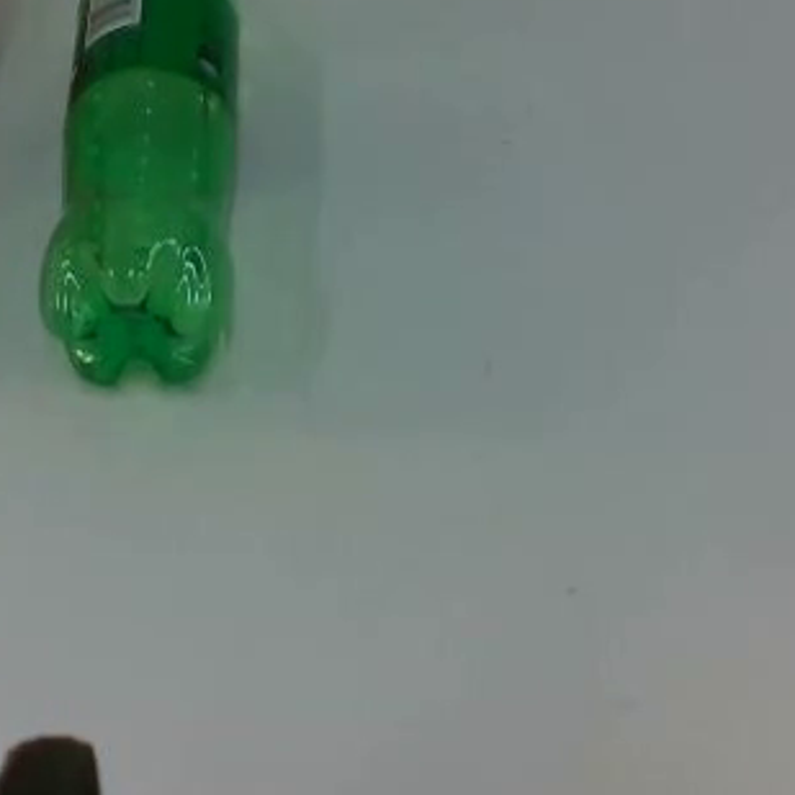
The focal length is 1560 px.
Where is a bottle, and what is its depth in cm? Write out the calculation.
Pixel: (135, 274)
Opposite edges: (65, 129), (234, 135)
Size in pixels = sqrt((234 - 65)**2 + (135 - 129)**2) = 169 px
Real size ~ 5.7 cm
Depth = focal length * real size / size in pixels = 1560 * 5.7 / 169 = 52.6 cm
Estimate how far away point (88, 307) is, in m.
0.484
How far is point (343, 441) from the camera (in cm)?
49.2
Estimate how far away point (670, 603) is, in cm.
44.7
